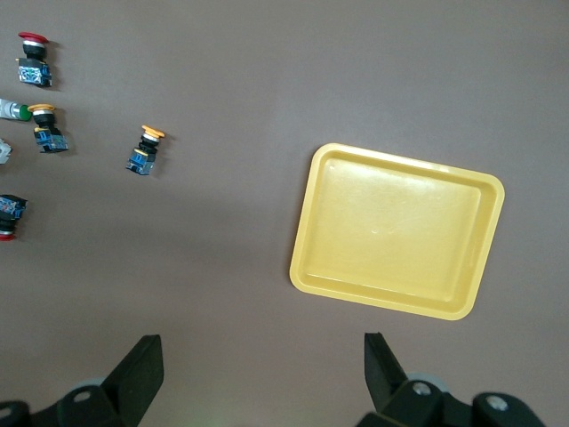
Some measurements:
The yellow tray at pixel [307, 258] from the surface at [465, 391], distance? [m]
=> My estimate is 0.407 m.
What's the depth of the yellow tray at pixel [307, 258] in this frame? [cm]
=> That's 62.7 cm.
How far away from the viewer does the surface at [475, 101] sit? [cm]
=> That's 58.3 cm.
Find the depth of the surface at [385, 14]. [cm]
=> Around 56.7 cm.
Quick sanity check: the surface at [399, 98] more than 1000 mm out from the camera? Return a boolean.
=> false
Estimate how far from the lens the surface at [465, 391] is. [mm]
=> That's 659 mm.
